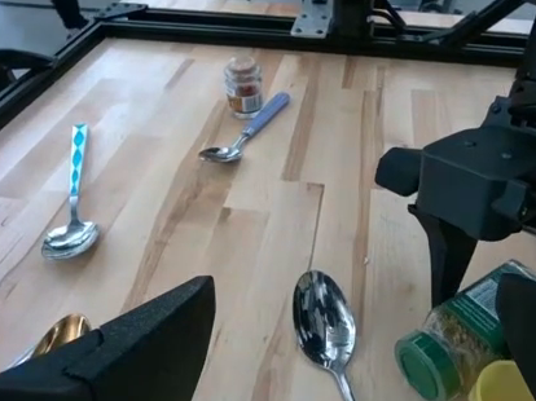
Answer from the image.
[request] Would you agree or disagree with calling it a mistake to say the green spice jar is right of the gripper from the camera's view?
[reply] Disagree
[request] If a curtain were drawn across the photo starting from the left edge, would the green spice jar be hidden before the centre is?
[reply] No
